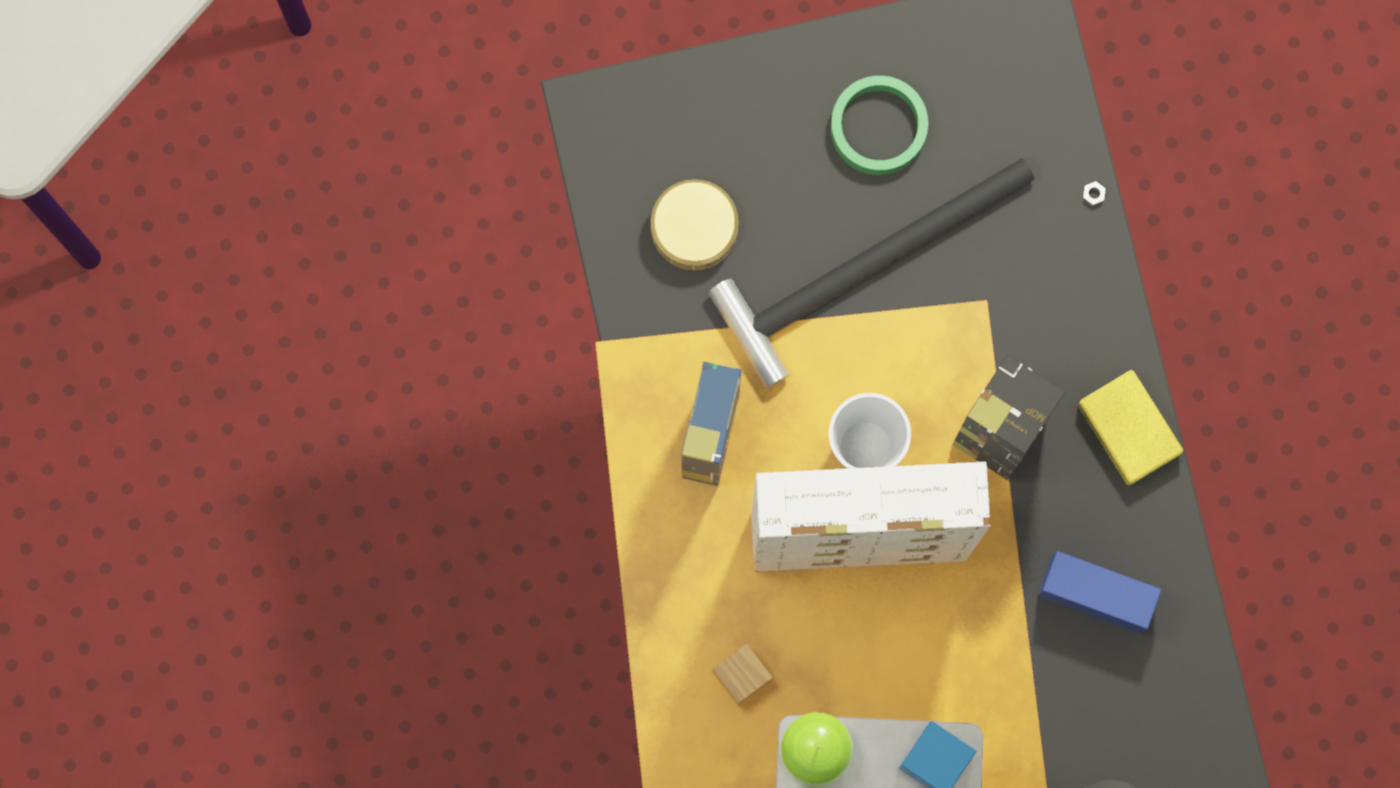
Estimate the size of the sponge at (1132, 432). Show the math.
Real size: about 9.3 cm
Opposite edges: (1104, 387), (1155, 469)
Size in pixels = sqrt((1155 - 1104)^2 + (469 - 387)^2) = 97 px
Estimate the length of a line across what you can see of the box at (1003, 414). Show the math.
Real size: about 6.4 cm
Opposite edges: (978, 398), (1036, 436)
Size in pixels = sqrt((1036 - 978)^2 + (436 - 398)^2) = 69 px
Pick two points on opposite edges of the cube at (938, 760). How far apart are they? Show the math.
Real size: about 5.0 cm
Opposite edges: (914, 744), (960, 775)
Size in pixels = sqrt((960 - 914)^2 + (775 - 744)^2) = 55 px
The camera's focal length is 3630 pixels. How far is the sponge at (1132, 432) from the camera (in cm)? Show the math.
Distance from the camera = focal length * real size / size in pixels = 3630 * 9.3 / 97 = 348.0 cm
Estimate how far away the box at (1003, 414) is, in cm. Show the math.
Distance from the camera = focal length * real size / size in pixels = 3630 * 6.4 / 69 = 336.7 cm
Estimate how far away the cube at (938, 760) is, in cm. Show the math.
Distance from the camera = focal length * real size / size in pixels = 3630 * 5.0 / 55 = 330.0 cm
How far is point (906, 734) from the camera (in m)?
3.295
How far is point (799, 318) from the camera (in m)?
3.526
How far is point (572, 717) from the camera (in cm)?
427.9
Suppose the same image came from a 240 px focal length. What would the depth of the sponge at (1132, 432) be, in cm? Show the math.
Distance from the camera = focal length * real size / size in pixels = 240 * 9.3 / 97 = 23.0 cm
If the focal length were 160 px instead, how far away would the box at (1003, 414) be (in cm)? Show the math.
Distance from the camera = focal length * real size / size in pixels = 160 * 6.4 / 69 = 14.8 cm
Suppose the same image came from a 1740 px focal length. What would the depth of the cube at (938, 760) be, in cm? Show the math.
Distance from the camera = focal length * real size / size in pixels = 1740 * 5.0 / 55 = 158.2 cm
